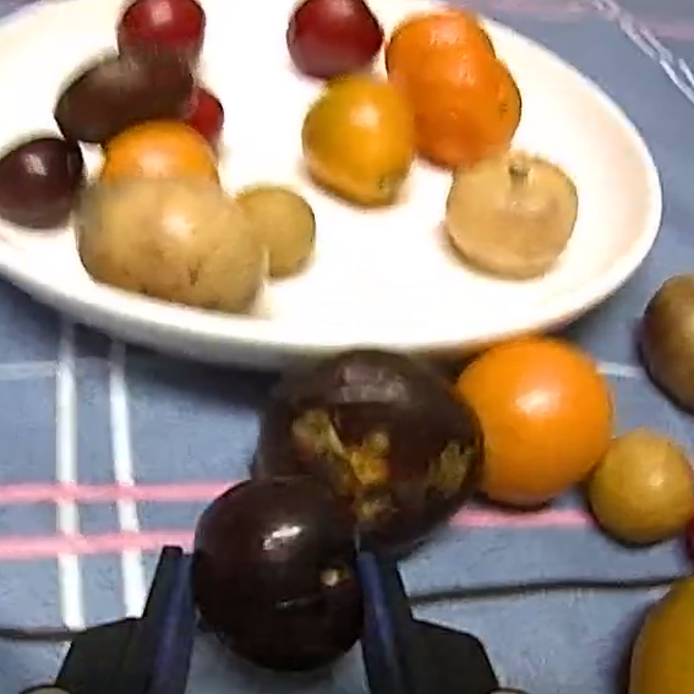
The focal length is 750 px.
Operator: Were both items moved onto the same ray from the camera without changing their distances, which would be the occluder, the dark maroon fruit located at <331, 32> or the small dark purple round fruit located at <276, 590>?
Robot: the small dark purple round fruit
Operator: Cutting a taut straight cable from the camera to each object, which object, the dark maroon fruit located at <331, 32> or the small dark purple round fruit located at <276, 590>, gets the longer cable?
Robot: the dark maroon fruit
